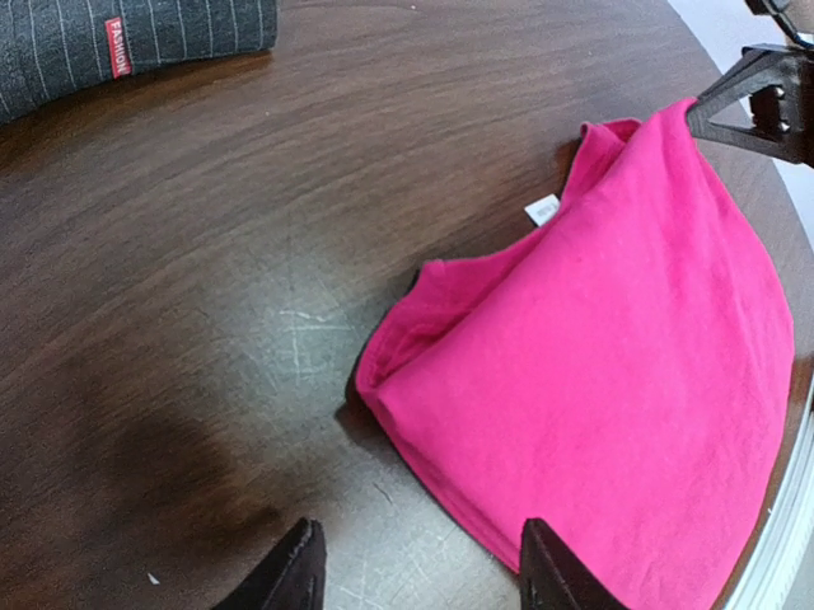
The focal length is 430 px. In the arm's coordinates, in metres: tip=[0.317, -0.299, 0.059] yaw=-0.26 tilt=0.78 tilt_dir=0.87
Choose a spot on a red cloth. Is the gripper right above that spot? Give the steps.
Red cloth: at (586, 378)
Spot straight below the gripper: (363, 504)
Error right in the picture ≈ 0.084 m
Error up in the picture ≈ 0.046 m
Picture right, in the arm's axes = (cos(yaw), sin(yaw)) = (cos(-0.26), sin(-0.26)) = (0.966, -0.257)
Picture up, in the arm's axes = (-sin(yaw), cos(yaw)) = (0.257, 0.966)
Move = error right × picture right + error up × picture up = 0.084 × (0.966, -0.257) + 0.046 × (0.257, 0.966) = (0.093, 0.023) m
New position = tip + move = (0.317, -0.299) + (0.093, 0.023) = (0.410, -0.276) m
Distance to move = √(0.093² + 0.023²) = 0.096 m
Lined up (within 0.02 m)? 0.096 ≥ 0.02, so no
